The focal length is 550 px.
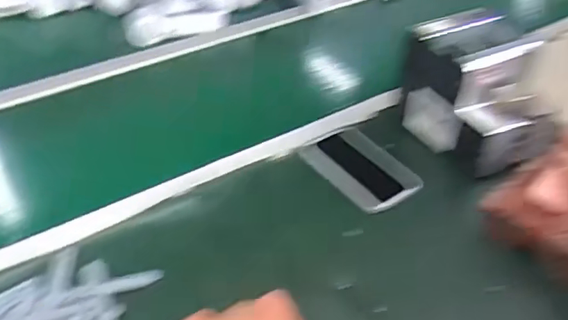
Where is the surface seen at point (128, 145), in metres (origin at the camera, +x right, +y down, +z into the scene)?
(-0.314, -0.030, 1.113)

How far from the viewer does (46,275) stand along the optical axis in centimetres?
58.5

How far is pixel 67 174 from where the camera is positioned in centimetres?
105.5

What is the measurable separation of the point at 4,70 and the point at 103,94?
0.843ft

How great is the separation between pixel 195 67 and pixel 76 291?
2.192ft

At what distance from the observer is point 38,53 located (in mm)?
1157

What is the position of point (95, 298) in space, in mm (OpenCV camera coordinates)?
(-191, 140, 560)

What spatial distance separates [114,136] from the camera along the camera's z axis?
109.1 centimetres

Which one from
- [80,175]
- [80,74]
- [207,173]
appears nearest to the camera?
[207,173]

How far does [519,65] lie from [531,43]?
4.2 centimetres

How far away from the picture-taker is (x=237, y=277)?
582 millimetres

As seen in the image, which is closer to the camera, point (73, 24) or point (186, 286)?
point (186, 286)

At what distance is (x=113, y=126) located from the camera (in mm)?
1084

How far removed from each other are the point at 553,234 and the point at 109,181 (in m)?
0.825

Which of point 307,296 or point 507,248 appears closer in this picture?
point 307,296

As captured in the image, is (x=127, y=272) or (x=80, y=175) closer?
(x=127, y=272)

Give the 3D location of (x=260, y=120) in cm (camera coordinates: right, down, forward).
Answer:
(-5.4, -8.9, 123.6)

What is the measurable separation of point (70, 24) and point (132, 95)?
0.225 metres

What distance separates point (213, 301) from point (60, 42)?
32.52 inches

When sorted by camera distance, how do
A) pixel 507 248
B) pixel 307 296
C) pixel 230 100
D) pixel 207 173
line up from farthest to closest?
pixel 230 100
pixel 207 173
pixel 507 248
pixel 307 296

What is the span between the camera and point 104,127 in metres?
1.073

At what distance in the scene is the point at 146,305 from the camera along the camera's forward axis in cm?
55.6

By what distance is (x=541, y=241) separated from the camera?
598 mm
